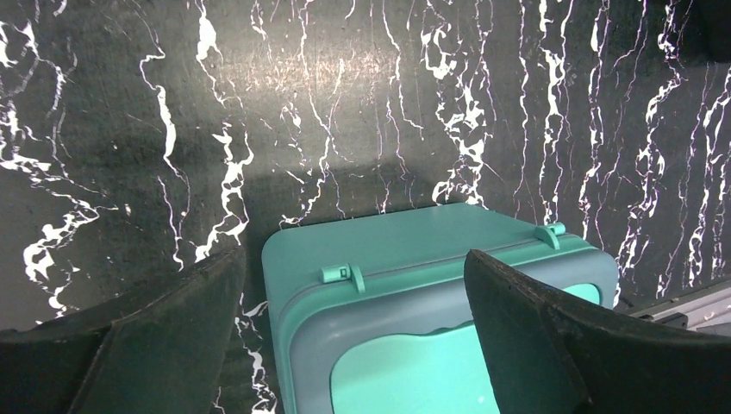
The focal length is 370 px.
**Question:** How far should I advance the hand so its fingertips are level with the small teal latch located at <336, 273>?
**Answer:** 16 mm forward.

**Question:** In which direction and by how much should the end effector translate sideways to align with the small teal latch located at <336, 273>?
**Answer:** Just about 9 mm left.

